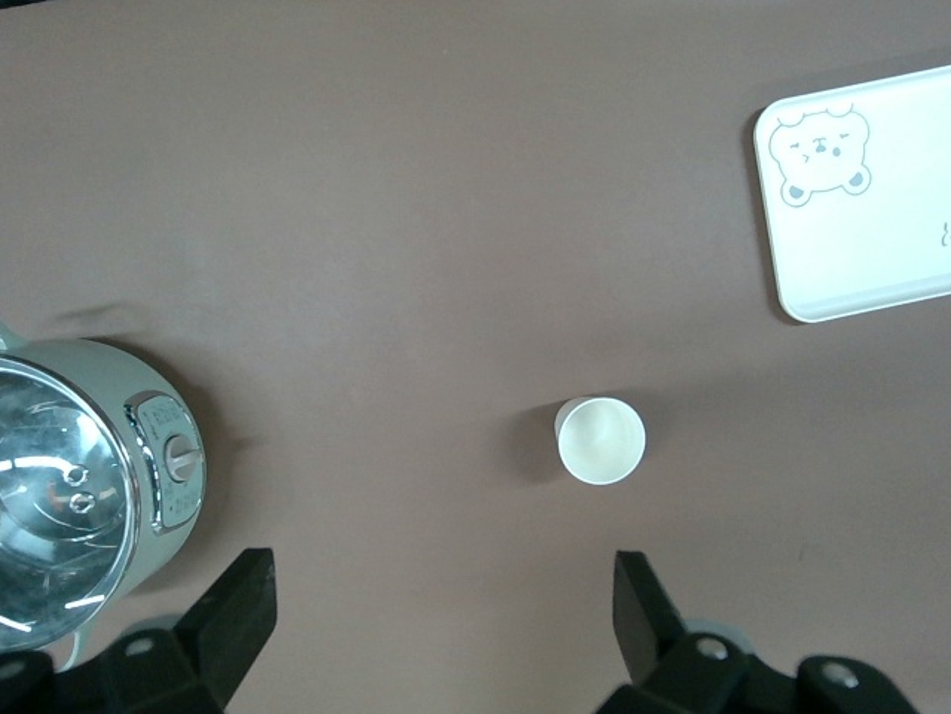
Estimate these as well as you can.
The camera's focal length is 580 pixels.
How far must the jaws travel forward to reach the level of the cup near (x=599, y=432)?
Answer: 36.1 centimetres
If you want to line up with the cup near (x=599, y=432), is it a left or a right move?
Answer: right
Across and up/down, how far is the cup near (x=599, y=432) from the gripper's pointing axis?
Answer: right: 11.9 centimetres and down: 3.2 centimetres
